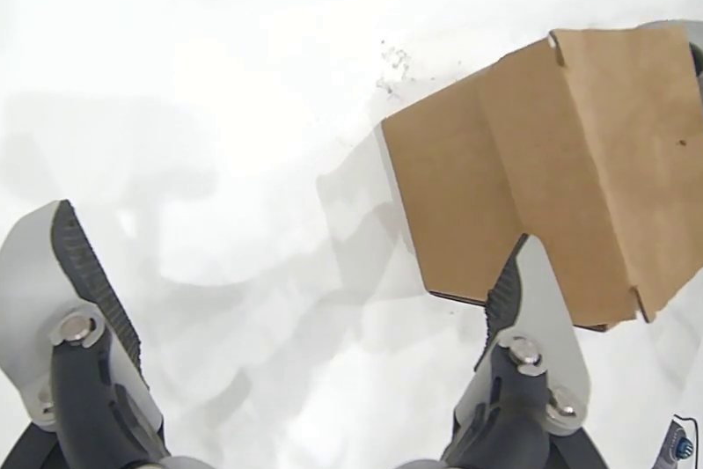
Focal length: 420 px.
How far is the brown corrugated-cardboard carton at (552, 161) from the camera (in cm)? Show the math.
Physical size ≈ 8.2 cm
Edges: (527, 47), (588, 326)
Size in the image = √((588 − 527)² + (326 − 47)²) = 286 px
Distance from the camera = focal length × physical size ÷ size in the image = 420 × 8.2 ÷ 286 = 12.0 cm
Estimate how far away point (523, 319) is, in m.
0.088
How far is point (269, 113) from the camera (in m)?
0.168
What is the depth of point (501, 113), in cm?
12.7
